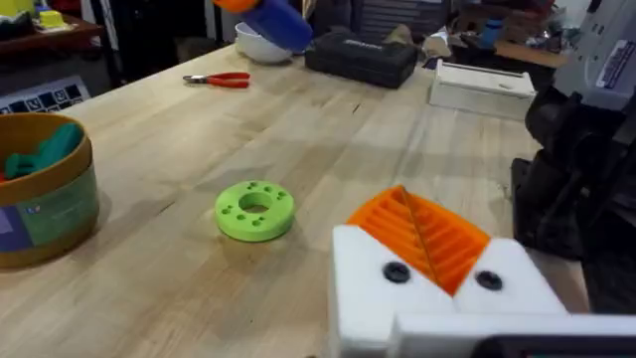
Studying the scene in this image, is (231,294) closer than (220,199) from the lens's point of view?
Yes

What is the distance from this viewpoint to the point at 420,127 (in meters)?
0.64

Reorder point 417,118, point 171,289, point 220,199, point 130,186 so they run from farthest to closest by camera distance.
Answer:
point 417,118, point 130,186, point 220,199, point 171,289

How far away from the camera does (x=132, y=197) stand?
0.43 meters

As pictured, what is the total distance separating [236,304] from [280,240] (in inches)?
3.52

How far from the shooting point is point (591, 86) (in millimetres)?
339

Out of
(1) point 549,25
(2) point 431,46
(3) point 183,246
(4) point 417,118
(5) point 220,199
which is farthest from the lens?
(1) point 549,25

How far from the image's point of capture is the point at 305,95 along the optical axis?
2.367 feet

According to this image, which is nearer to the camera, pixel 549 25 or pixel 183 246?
pixel 183 246

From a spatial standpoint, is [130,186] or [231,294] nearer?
[231,294]

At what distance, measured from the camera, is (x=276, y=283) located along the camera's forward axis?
345mm

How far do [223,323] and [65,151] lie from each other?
0.709ft

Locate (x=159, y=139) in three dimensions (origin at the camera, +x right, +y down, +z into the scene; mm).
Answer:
(-234, -64, 544)

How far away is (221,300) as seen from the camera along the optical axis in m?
0.33

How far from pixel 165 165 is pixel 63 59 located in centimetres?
356.7

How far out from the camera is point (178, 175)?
18.67 inches

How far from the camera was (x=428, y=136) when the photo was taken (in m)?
0.62

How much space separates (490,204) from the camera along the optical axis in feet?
1.56

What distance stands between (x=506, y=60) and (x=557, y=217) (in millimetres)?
1535

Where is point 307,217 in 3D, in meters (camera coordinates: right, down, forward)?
(-0.009, 0.041, 0.425)

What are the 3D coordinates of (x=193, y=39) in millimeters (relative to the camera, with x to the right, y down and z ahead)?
(-845, -995, 2516)

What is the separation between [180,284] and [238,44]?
2.203 feet

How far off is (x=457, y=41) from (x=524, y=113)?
110.7 cm
